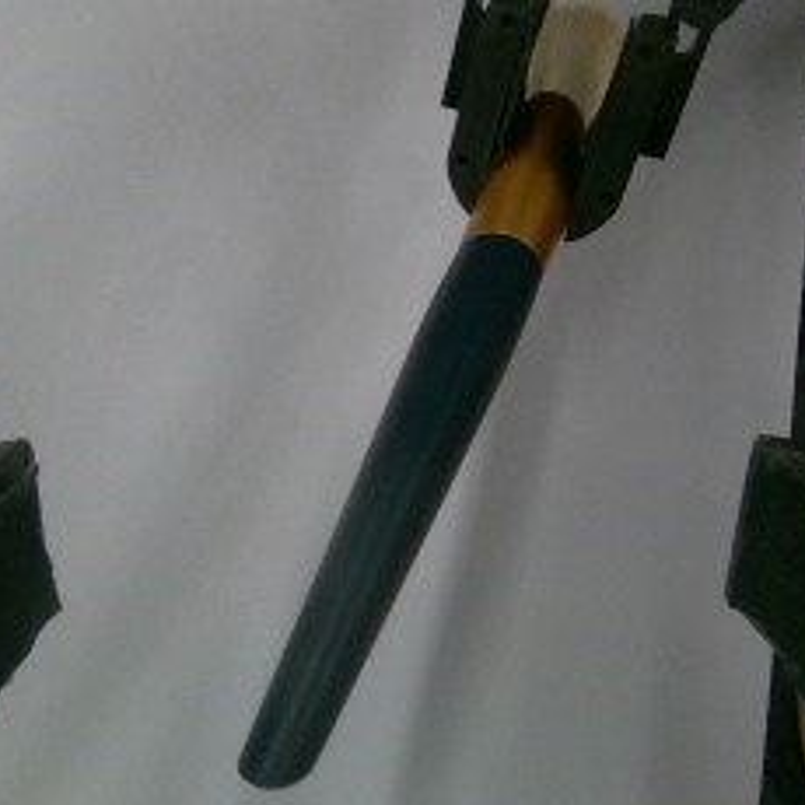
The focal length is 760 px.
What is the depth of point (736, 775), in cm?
18.4
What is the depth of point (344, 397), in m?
0.227
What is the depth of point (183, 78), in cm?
28.1
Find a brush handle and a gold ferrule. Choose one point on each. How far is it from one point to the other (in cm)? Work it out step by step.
Brush handle: at (463, 341), depth ≈ 13.2 cm
Gold ferrule: at (523, 208), depth ≈ 14.6 cm
Offset across the image ≈ 3.1 cm
Depth offset = 14.6 - 13.2 = 1.4 cm
Total distance = √(offset across the image² + depth offset²) = √(3.1² + 1.4²) = 3.4 cm
